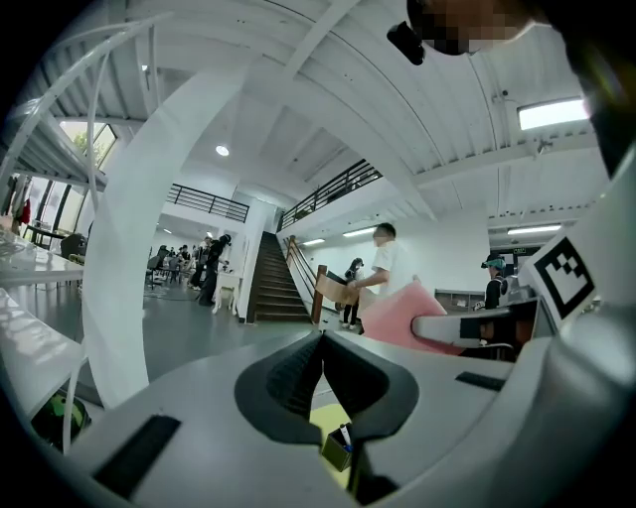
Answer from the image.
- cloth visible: true
